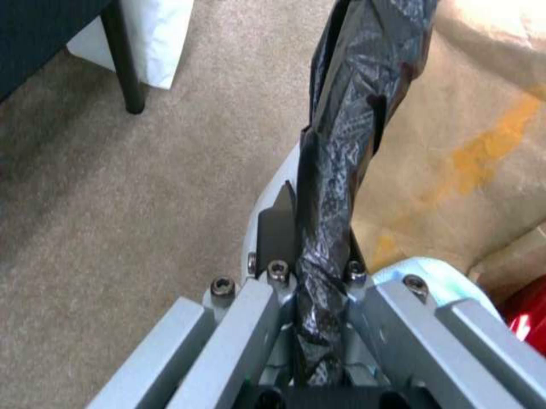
Let me know the depth of the spot at (99, 208). (Unit: centimetres) A rough figure will do.
About 38 cm.
If I drew a straight line from the spot at (24, 17) to the spot at (194, 136), how long would it be? (Unit: centimetres) A rough figure will do.
I'd say 26 cm.
what is distance of the spot at (24, 17) to the camera
(Unit: centimetres) A rough figure will do.
Around 18 cm.
camera to the spot at (81, 387) distance pls
(Unit: centimetres) A rough figure will do.
Estimated at 34 cm.
In the actual world, the spot at (172, 61) is how far from the spot at (36, 205)? (Unit: centimetres) A rough figure will do.
~23 cm
distance the spot at (81, 387) and the spot at (99, 208)
(Unit: centimetres) A rough figure will do.
Estimated: 17 cm.
